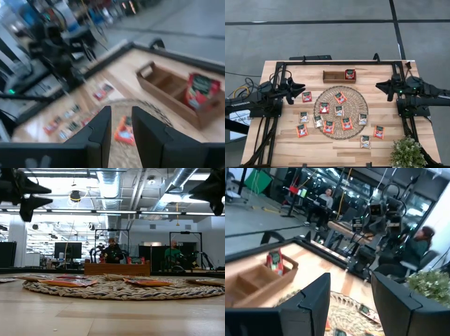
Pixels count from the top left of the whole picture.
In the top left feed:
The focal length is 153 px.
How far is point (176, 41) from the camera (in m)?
2.40
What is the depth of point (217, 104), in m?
0.30
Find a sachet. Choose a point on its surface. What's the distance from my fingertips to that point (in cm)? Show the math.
Where the fingertips would meet: at (121, 110), depth ≈ 10.9 cm
Sachet: at (200, 88), depth ≈ 32.8 cm
Forward = object depth - fingertip depth = 32.8 - 10.9 = 21.9 cm
Right of the fingertips ≈ 19.2 cm
Down from the fingertips ≈ -0.9 cm
Distance = √(forward² + right² + down²) = √(21.9² + 19.2² + (-0.9)²) = 29.1 cm
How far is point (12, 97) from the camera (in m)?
0.67
